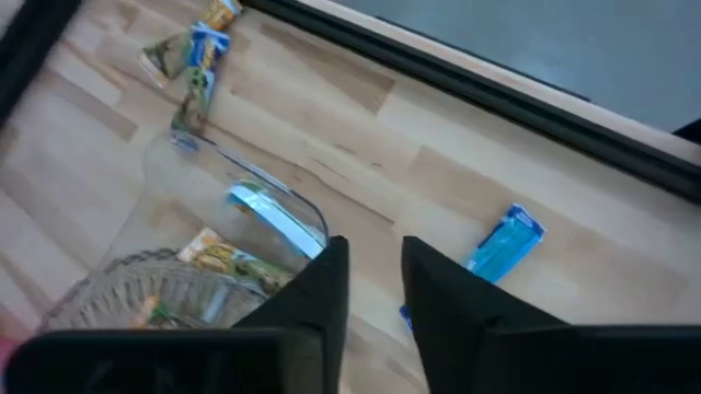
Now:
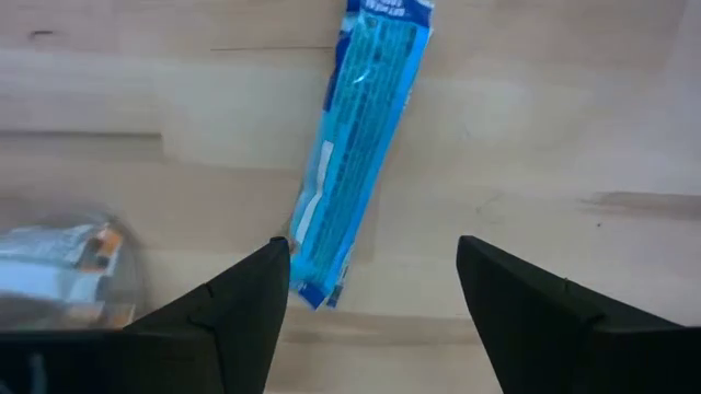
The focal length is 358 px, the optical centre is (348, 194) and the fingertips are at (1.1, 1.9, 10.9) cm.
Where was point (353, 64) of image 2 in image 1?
[501, 235]
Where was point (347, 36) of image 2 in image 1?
[502, 223]
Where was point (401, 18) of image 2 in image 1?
[529, 228]
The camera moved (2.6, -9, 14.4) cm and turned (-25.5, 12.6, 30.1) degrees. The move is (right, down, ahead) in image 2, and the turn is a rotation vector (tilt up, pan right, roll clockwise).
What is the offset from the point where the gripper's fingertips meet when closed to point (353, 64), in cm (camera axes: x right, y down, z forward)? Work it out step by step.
Same point in image 1: (501, 235)
Lens distortion: small
With the camera's turn undone = (501, 235) rotated by (25.5, -12.6, -30.1) degrees = (384, 14)
Disparity in y = 14 - 64 = -50 px
Pixels from centre = 14 - 194 = -180 px
Depth = (focal length * move down - pixels from centre * move ahead) / disparity = (358 * (-9) - (-180) * 14.4) / (-50) = (-3222 - (-2592)) / (-50) = -630 / (-50) = 12.6 cm
Right of the camera = (x - centre x) * depth / focal length = (353 - 348) * 12.6 / 358 = 0.2 cm
Down from the camera = (y - centre y) * depth / focal length = (64 - 194) * 12.6 / 358 = -4.6 cm
From the fingertips = (right, down, depth) - fingertips = (0.2, -4.6, 12.6) - (1.1, 1.9, 10.9) = (-0.9, -6.5, 1.7) cm
Between the fingers? no
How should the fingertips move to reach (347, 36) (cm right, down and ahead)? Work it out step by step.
Same point in image 1: (502, 223)
Lens distortion: small
With the camera's turn undone = (502, 223) rotated by (25.5, -12.6, -30.1) degrees = (380, 1)
Disparity in y = 1 - 36 = -35 px
Pixels from centre = 1 - 194 = -193 px
Depth = (focal length * move down - pixels from centre * move ahead) / disparity = (358 * (-9) - (-193) * 14.4) / (-35) = (-3222 - (-2779.2)) / (-35) = -442.8 / (-35) = 12.7 cm
Right of the camera = (x - centre x) * depth / focal length = (347 - 348) * 12.7 / 358 = 0.0 cm
Down from the camera = (y - centre y) * depth / focal length = (36 - 194) * 12.7 / 358 = -5.6 cm
From the fingertips = (right, down, depth) - fingertips = (0.0, -5.6, 12.7) - (1.1, 1.9, 10.9) = (-1.1, -7.5, 1.8) cm
Between the fingers? no
